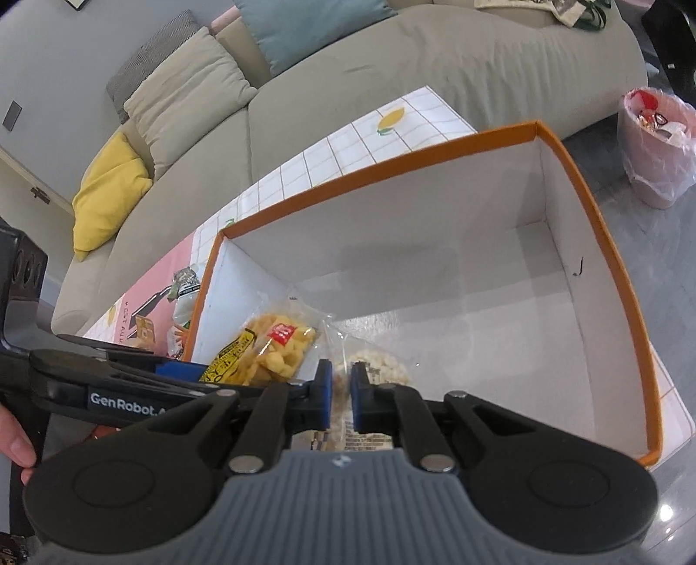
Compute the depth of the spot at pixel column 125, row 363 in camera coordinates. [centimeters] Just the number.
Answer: 18.0
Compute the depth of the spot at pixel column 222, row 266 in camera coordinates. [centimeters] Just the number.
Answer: 28.9
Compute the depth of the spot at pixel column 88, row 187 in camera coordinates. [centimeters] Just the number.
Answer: 97.0
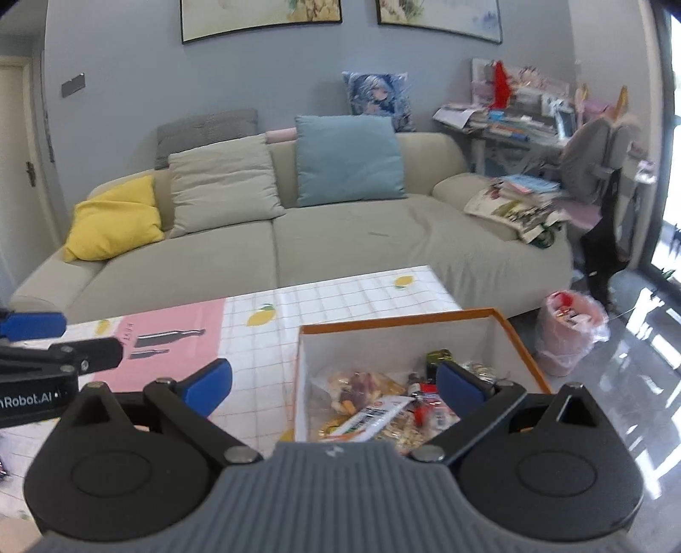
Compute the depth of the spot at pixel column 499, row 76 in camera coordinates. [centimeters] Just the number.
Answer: 129.4
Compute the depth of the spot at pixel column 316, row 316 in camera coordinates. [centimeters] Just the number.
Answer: 64.8
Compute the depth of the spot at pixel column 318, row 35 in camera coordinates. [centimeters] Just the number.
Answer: 119.4
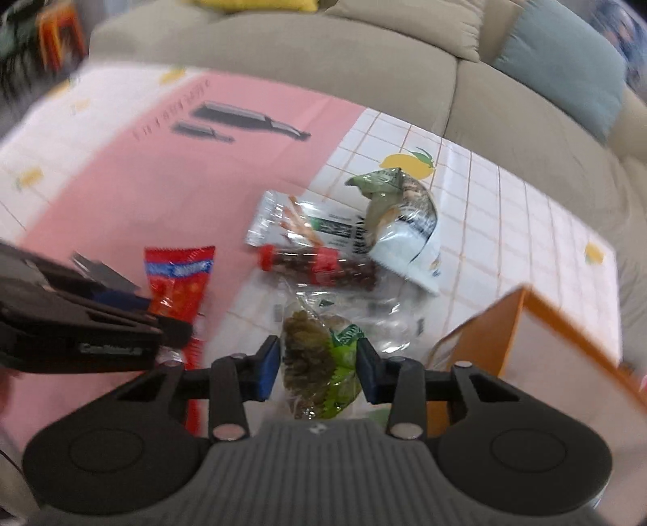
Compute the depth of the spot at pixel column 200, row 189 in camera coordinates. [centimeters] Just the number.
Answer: 28.4
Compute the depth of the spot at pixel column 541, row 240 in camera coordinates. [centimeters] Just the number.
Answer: 31.3
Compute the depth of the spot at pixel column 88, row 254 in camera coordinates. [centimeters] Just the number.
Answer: 23.3
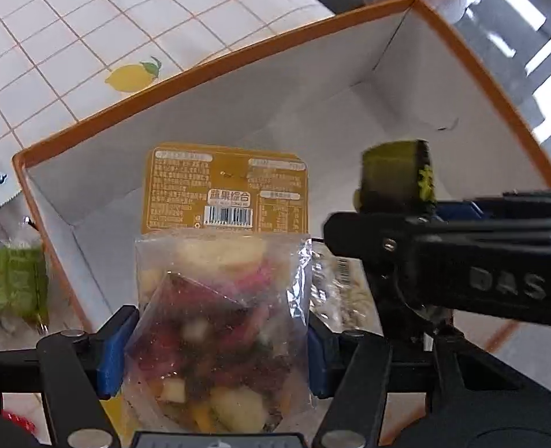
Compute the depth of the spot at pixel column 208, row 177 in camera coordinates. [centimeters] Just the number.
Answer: 16.3
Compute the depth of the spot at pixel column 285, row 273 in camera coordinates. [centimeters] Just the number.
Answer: 13.8
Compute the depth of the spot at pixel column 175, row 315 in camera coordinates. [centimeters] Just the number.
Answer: 12.9
